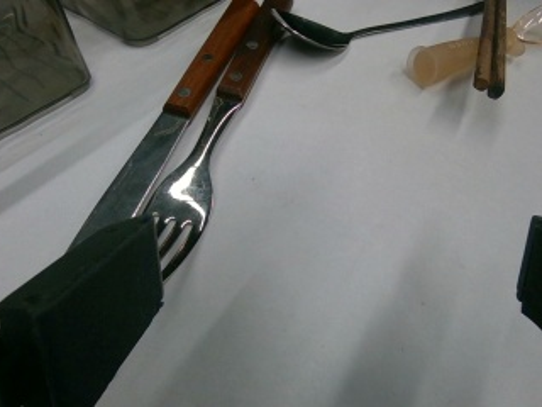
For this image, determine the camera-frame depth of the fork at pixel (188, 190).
150 millimeters.
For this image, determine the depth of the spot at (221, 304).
127 millimeters.
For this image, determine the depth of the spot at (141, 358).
117 millimeters.
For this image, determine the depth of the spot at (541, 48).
223 millimeters.
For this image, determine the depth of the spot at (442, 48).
186 millimeters.
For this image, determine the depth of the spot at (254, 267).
135 millimeters.
